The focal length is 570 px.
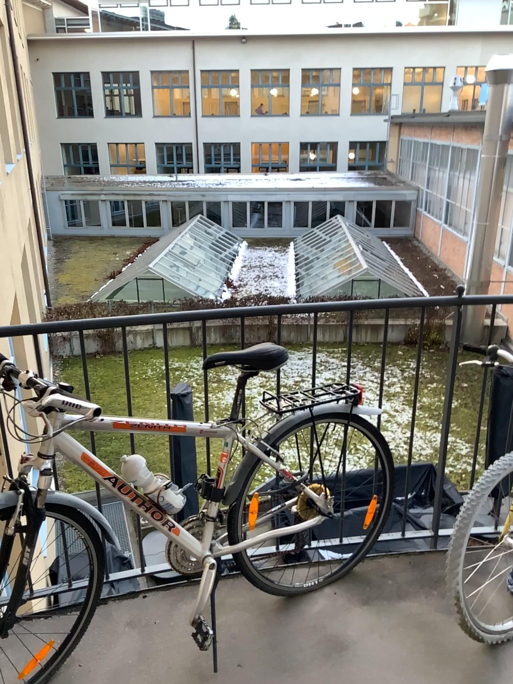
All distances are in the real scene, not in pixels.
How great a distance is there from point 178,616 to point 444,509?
3.58 ft

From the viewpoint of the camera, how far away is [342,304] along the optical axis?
6.25 ft

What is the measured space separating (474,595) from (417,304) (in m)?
1.03

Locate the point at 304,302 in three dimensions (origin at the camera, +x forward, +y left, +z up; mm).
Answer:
(1907, -162, 133)

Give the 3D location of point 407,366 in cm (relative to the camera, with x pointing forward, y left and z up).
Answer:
(205, -54, -9)

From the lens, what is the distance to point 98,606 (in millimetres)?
1925

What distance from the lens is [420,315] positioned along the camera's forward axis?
1.99 metres

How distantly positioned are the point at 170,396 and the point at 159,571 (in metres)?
0.76

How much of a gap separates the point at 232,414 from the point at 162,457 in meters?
0.25

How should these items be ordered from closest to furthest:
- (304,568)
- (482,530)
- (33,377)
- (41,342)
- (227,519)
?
(33,377) < (41,342) < (482,530) < (227,519) < (304,568)

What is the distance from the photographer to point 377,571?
214 centimetres

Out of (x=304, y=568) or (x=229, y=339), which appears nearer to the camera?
(x=229, y=339)

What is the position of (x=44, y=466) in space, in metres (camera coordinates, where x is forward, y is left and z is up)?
(1.52, 0.56, -0.33)

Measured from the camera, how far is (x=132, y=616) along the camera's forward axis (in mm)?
1932

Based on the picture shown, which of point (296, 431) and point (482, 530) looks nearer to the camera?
point (482, 530)

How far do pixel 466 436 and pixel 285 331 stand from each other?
34.1 inches

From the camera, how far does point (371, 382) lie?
2019 mm

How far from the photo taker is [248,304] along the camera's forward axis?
186cm

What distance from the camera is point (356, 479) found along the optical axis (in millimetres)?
2144

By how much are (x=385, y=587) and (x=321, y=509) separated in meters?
0.36

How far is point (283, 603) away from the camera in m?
1.99

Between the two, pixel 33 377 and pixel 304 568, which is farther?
pixel 304 568

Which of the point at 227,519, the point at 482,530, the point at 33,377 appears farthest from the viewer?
the point at 227,519
